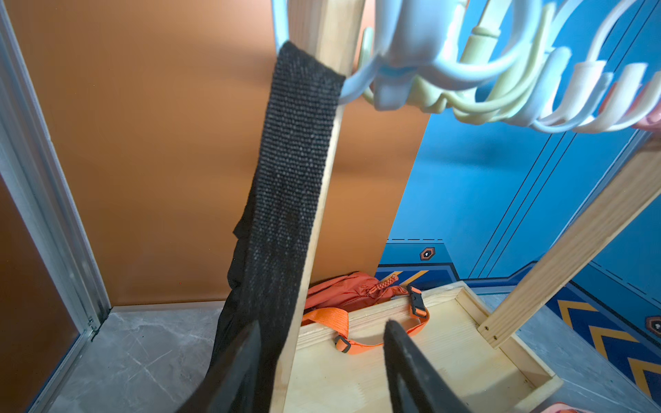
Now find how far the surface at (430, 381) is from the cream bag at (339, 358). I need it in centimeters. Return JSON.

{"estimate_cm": null}

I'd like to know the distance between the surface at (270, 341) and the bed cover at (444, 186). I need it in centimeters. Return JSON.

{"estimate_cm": null}

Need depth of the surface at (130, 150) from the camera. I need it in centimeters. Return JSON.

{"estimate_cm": 36.0}

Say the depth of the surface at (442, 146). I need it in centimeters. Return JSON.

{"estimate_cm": 47.1}

